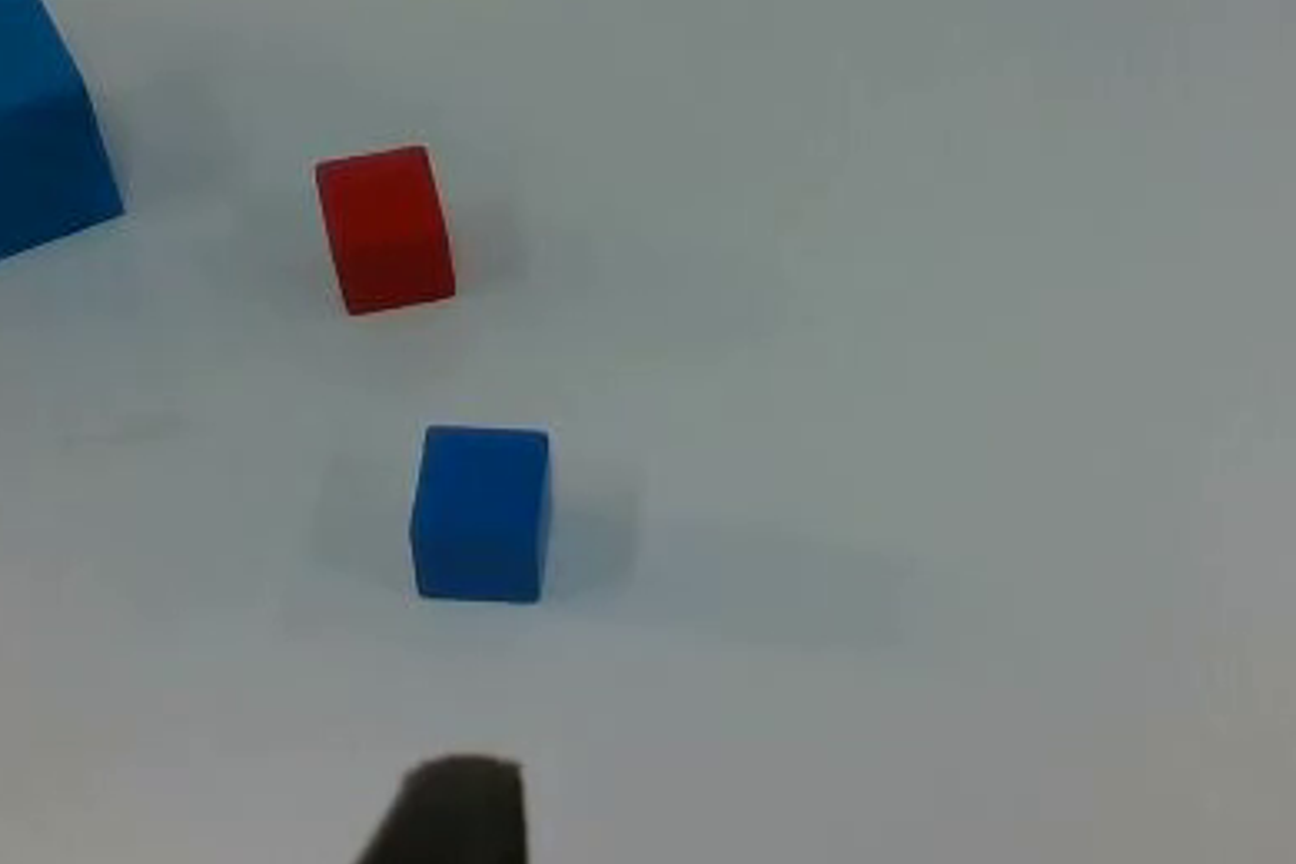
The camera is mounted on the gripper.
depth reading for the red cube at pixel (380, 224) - 20 in
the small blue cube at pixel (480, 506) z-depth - 17 in
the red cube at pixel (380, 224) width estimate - 1 in
